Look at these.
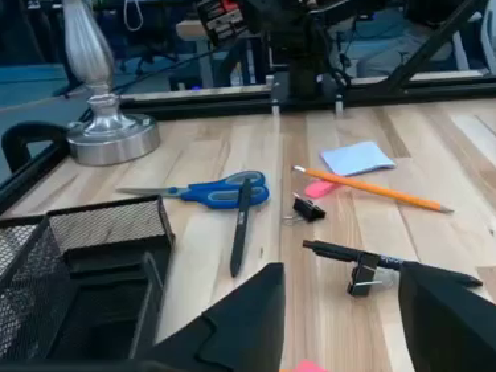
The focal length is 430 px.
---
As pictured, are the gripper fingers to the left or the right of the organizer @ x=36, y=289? Right
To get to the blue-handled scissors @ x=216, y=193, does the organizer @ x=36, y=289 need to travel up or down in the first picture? Up
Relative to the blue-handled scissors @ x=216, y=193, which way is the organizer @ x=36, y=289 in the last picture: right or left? Left
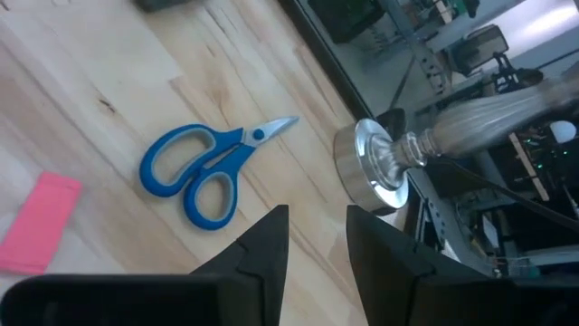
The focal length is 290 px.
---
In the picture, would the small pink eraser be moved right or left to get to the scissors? Right
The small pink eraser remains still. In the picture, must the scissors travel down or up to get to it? Down
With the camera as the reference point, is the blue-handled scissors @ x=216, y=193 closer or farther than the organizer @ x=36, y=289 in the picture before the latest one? Farther
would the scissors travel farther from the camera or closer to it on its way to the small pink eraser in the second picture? Closer
